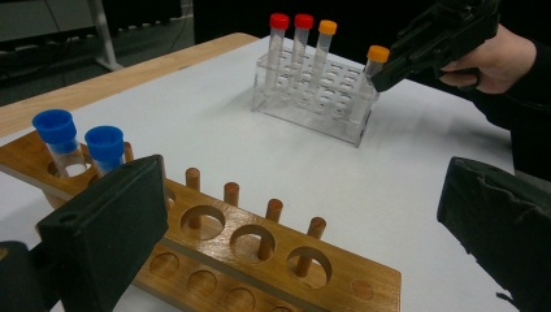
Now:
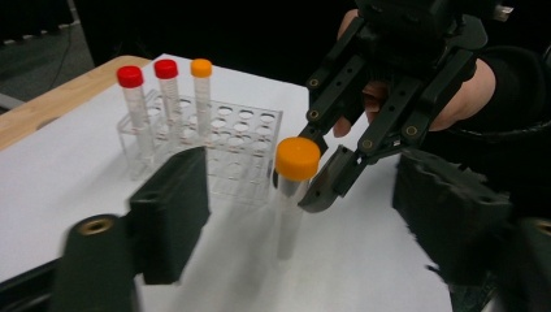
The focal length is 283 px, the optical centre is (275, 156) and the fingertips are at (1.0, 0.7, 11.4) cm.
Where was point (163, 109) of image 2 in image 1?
[287, 58]
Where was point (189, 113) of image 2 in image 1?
[307, 64]
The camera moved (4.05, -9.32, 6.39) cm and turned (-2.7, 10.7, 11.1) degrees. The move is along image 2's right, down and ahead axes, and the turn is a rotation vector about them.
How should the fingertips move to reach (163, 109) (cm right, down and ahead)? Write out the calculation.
In image 1: (287, 58)
Lens distortion: small
With the camera's turn undone = (287, 58) rotated by (2.7, -10.7, -11.1) degrees = (213, 46)
Shift in y = 46 − 109 = -63 px
Pixels from centre = 46 − 156 = -110 px
Depth = (focal length × move down − pixels from centre × move ahead) / shift = (283 × (-9.32) − (-110) × 6.39) / (-63) = (-2637.56 − (-702.9)) / (-63) = -1934.66 / (-63) = 30.7 cm
Right of the camera = (x − centre x) × depth / focal length = (163 − 275) × 30.7 / 283 = -12.1 cm
Down from the camera = (y − centre y) × depth / focal length = (109 − 156) × 30.7 / 283 = -5.1 cm
From the fingertips = (right, down, depth) − fingertips = (-12.1, -5.1, 30.7) − (1.0, 0.7, 11.4) = (-13.1, -5.8, 19.3) cm
Between the fingers? no
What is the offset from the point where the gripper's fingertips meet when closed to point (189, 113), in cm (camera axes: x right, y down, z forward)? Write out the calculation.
In image 1: (307, 64)
Lens distortion: small
With the camera's turn undone = (307, 64) rotated by (2.7, -10.7, -11.1) degrees = (234, 49)
Shift in y = 49 − 113 = -64 px
Pixels from centre = 49 − 156 = -107 px
Depth = (focal length × move down − pixels from centre × move ahead) / shift = (283 × (-9.32) − (-107) × 6.39) / (-64) = (-2637.56 − (-683.73)) / (-64) = -1953.83 / (-64) = 30.5 cm
Right of the camera = (x − centre x) × depth / focal length = (189 − 275) × 30.5 / 283 = -9.3 cm
Down from the camera = (y − centre y) × depth / focal length = (113 − 156) × 30.5 / 283 = -4.6 cm
From the fingertips = (right, down, depth) − fingertips = (-9.3, -4.6, 30.5) − (1.0, 0.7, 11.4) = (-10.3, -5.3, 19.1) cm
Between the fingers? no
